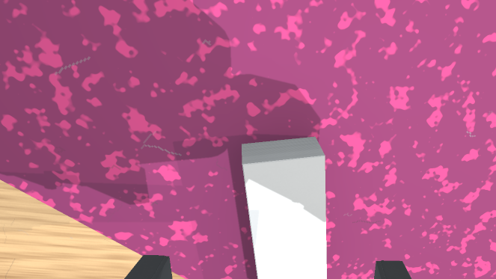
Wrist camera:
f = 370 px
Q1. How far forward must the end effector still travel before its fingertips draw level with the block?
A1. 0.031 metres

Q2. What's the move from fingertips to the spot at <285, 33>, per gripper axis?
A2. 0.004 metres to the right, 0.086 metres up and 0.048 metres forward

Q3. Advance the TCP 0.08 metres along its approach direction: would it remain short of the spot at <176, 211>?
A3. no

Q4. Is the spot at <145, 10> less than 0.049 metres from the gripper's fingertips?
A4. no

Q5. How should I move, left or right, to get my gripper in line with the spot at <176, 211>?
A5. left

